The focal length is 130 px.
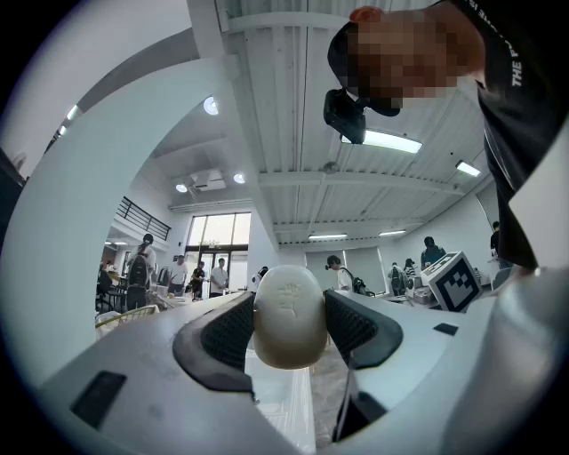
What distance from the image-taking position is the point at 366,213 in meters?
3.309

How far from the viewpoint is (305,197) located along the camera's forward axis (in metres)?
2.674

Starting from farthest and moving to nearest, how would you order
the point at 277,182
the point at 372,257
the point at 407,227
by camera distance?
the point at 372,257 → the point at 407,227 → the point at 277,182

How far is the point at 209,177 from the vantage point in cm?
479.6

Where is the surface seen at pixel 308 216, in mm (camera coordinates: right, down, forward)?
(522, -267, 3372)

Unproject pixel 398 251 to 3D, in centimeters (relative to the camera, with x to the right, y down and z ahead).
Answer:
(493.2, 111.5, 491.5)

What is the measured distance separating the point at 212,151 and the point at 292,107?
14.870 feet

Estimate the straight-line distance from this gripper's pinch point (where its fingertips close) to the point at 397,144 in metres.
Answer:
1.945

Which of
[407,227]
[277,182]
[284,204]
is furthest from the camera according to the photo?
[407,227]

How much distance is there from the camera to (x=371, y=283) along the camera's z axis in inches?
184.48

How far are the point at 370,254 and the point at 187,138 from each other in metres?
8.571

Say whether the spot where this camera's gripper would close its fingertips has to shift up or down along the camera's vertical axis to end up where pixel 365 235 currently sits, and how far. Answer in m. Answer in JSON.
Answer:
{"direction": "down", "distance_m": 0.268}

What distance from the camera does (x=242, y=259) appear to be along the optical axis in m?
5.384

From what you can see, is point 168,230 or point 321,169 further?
point 168,230

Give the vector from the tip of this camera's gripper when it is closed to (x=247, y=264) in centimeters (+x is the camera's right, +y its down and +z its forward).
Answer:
(-154.0, 139.2, 483.3)

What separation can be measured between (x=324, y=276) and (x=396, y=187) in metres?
3.836

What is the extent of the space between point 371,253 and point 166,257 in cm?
909.1

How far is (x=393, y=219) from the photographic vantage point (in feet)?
12.124

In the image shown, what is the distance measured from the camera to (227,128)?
111.8 cm

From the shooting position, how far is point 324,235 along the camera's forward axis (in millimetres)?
3793

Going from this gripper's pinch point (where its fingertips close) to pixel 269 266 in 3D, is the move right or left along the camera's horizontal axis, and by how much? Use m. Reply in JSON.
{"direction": "left", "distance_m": 0.675}

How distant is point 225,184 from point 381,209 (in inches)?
230.17

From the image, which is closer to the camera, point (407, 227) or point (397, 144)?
point (397, 144)

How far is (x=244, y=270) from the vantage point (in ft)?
16.947

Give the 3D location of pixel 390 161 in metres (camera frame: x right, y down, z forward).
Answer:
(1.647, -1.050, 1.708)

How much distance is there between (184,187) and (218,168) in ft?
5.617

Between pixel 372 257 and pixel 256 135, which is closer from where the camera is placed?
pixel 256 135
